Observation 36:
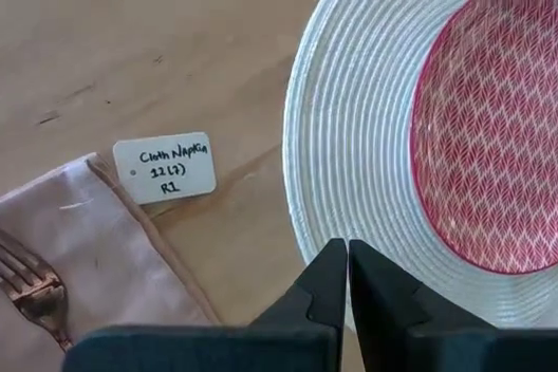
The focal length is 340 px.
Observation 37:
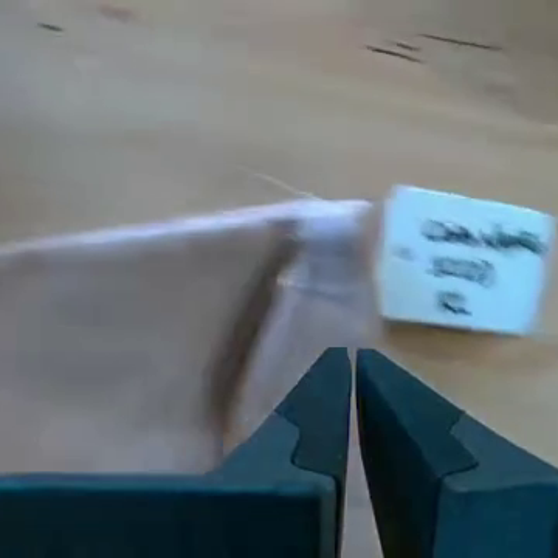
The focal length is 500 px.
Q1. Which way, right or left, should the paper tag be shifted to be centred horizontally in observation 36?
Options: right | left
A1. right

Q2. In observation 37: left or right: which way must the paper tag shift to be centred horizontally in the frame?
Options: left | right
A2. left

